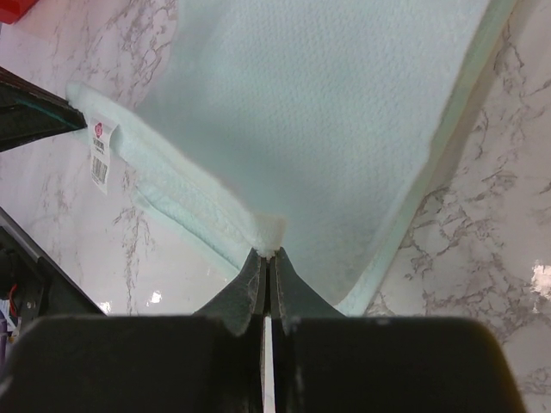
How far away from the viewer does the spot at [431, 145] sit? ~0.173 m
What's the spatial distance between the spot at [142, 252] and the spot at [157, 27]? ~0.210 m
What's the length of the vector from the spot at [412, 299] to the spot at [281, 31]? ~0.191 m
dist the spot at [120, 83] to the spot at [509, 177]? ~0.348 m
